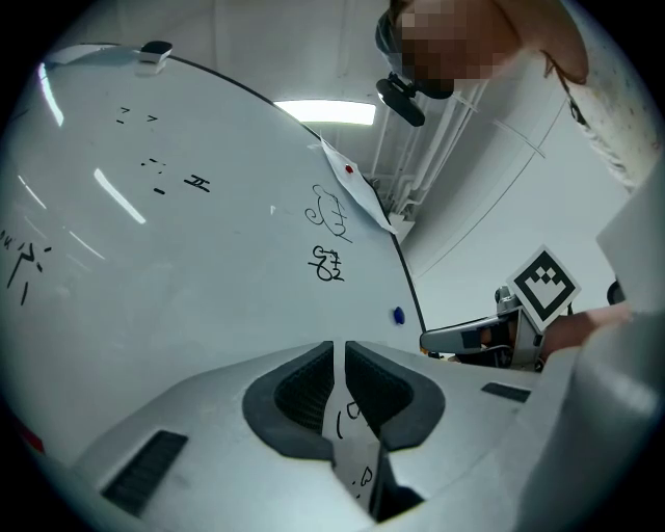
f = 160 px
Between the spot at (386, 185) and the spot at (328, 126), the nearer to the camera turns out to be the spot at (328, 126).
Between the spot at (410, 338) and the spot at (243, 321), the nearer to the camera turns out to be the spot at (243, 321).
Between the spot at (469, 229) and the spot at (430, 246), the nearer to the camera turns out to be the spot at (469, 229).
